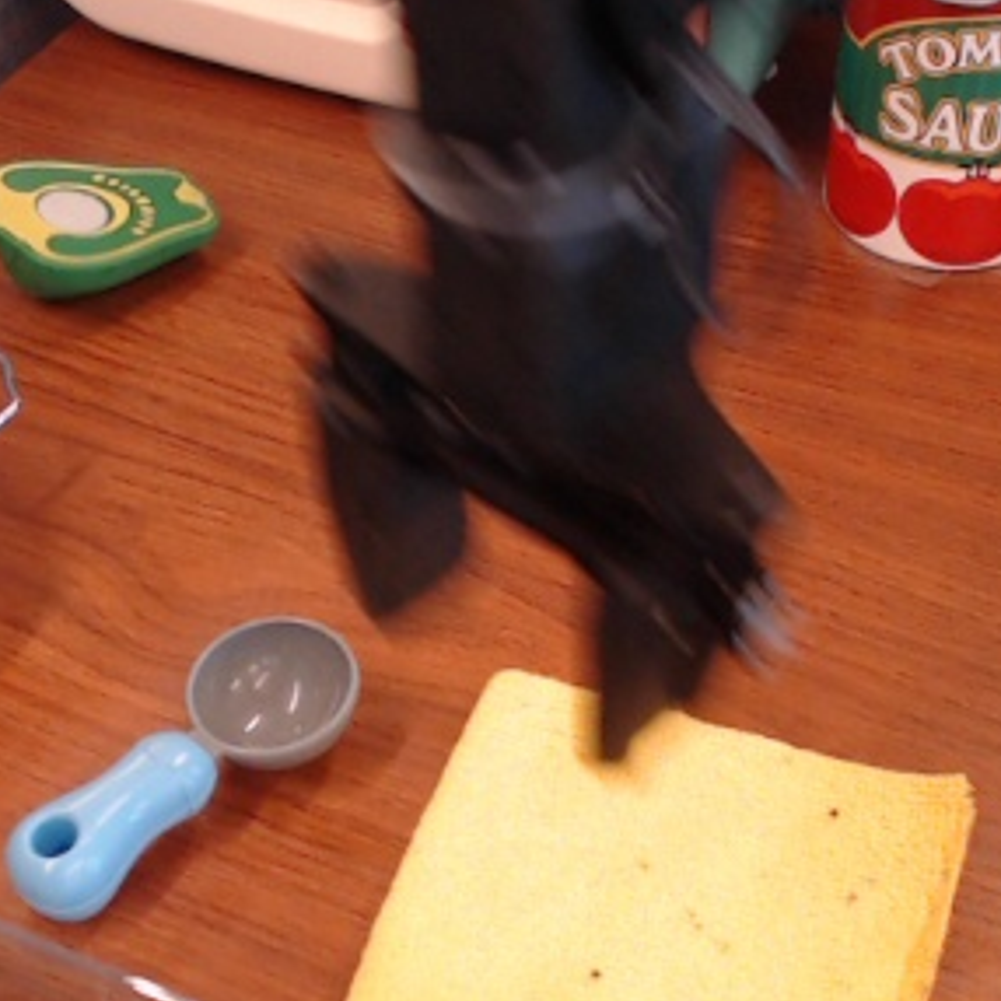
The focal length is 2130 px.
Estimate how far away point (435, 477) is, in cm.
38.4
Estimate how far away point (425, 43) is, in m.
0.296
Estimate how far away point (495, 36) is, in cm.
28.8
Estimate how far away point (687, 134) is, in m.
0.316
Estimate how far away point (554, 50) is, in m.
0.285
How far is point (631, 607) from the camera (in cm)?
32.9
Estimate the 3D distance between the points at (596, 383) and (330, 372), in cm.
5.8
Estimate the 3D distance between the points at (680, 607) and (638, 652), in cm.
1.2
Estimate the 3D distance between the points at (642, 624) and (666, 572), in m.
0.009
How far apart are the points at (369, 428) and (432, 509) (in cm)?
3.0
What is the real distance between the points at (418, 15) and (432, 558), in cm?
12.5
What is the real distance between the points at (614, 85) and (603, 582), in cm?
7.7
